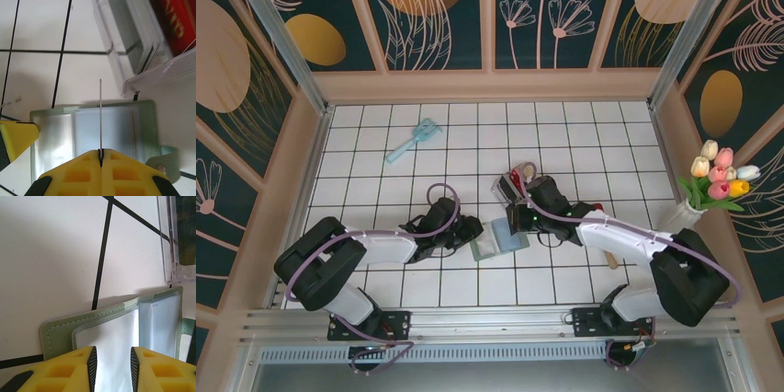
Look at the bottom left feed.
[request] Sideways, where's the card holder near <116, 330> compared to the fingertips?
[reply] Right: 0.2 centimeters
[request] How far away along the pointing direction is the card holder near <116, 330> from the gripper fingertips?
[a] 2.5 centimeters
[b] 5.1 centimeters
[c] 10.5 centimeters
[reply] a
